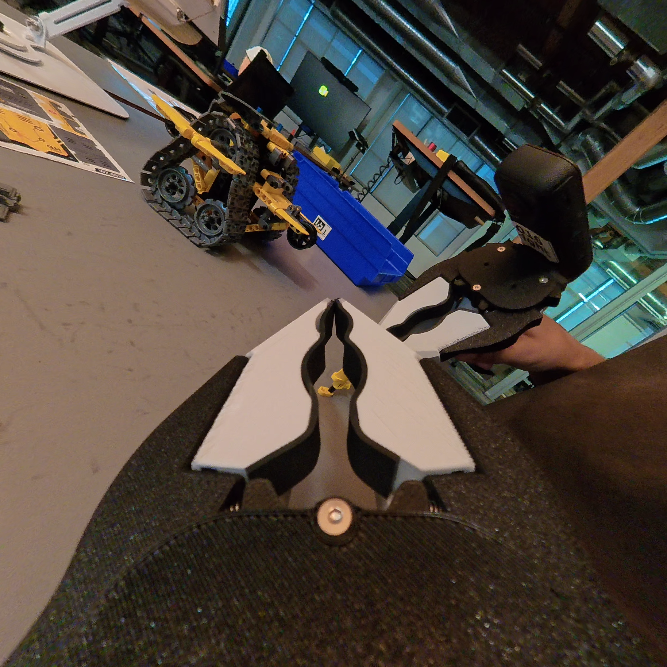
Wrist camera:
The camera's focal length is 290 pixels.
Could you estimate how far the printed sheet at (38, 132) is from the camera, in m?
Roughly 0.252 m from the viewpoint.

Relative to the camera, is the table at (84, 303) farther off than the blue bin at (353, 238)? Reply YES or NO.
NO

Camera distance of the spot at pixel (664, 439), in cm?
I'd say 16.9 cm.

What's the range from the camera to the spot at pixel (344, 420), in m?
It's roughly 0.248 m from the lens.

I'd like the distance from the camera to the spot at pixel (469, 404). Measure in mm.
The depth is 79 mm.

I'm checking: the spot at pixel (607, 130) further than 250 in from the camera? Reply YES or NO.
NO

